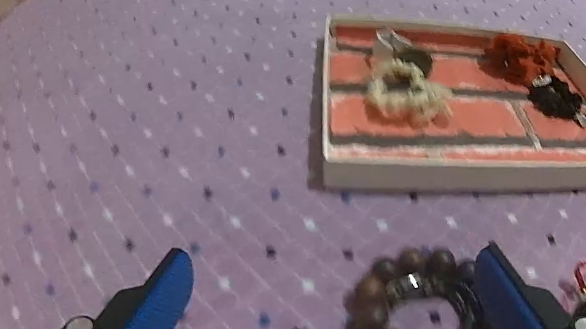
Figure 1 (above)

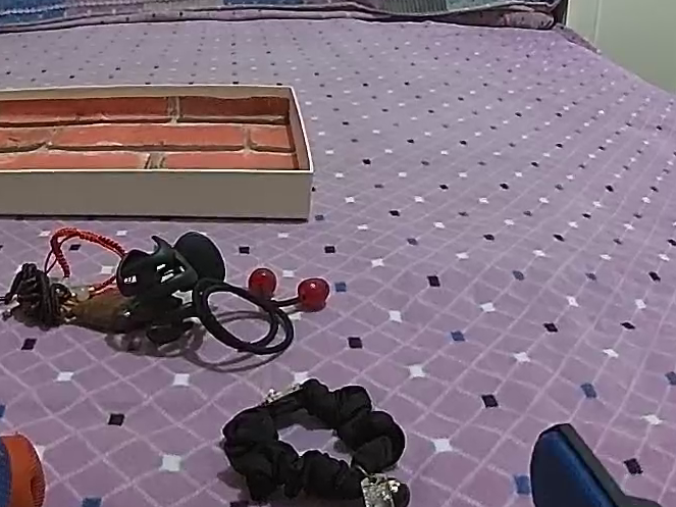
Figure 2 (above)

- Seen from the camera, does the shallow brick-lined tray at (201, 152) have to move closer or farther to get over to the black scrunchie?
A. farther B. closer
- B
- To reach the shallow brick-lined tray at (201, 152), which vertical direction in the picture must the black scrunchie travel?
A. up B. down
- A
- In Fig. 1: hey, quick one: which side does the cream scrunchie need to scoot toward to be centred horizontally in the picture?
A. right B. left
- B
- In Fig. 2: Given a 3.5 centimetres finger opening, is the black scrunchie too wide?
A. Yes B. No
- A
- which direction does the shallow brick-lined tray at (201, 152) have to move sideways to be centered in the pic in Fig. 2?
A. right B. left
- A
